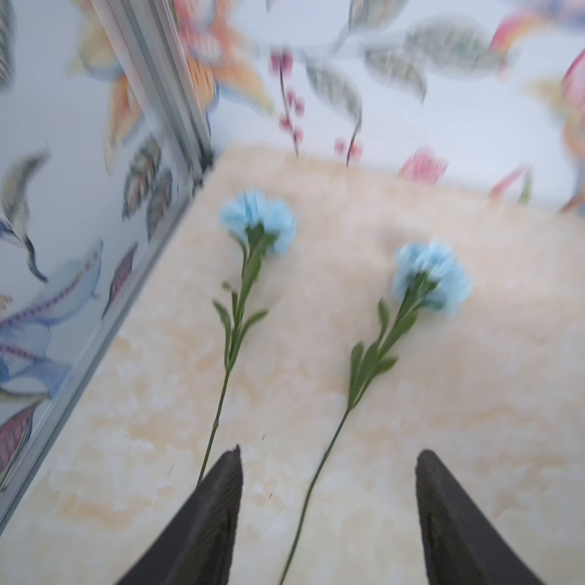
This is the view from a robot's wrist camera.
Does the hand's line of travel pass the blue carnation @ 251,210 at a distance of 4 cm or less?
nope
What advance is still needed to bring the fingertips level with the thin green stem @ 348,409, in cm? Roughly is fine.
12 cm
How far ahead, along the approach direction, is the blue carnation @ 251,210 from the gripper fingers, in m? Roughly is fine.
0.22 m
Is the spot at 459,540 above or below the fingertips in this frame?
below
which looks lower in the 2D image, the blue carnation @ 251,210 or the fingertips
the fingertips
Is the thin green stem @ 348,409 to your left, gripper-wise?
nope
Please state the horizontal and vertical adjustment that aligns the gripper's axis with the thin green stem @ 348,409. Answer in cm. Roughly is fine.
right by 1 cm and down by 11 cm
